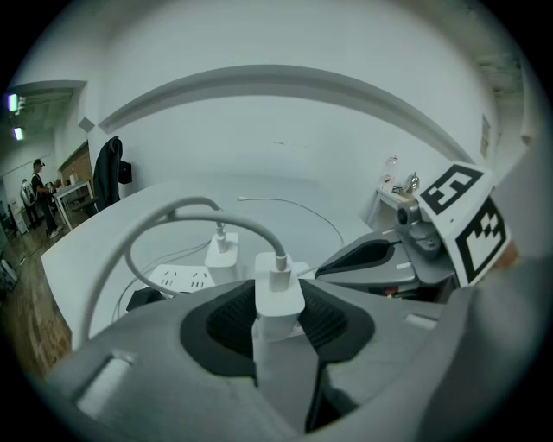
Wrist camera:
Question: Estimate the distance between the camera and the point at (371, 208). In cm, please.
Answer: 103.7

Question: which one is more distant the white charger block @ (279, 293) or the white power strip @ (178, 279)
Answer: white power strip

Question: How far is the point at (264, 285) from me, looking through this camera in cm?
Answer: 8.9

Question: What's the camera's distance to the point at (319, 188) in cm?
Answer: 71.0

Question: What depth would a depth sensor at the camera report for the point at (331, 218) in cm?
Answer: 38.3

Question: Please compute the straight-line distance between the point at (223, 192) and the white charger block @ (279, 293). In cm, please.
Answer: 52.0

Question: Let me check the distance from the white power strip @ (178, 279) to the point at (371, 208). In cm, please.
Answer: 135.8

Question: Estimate the distance between the camera and the point at (261, 164). In cm, please.
Answer: 96.8

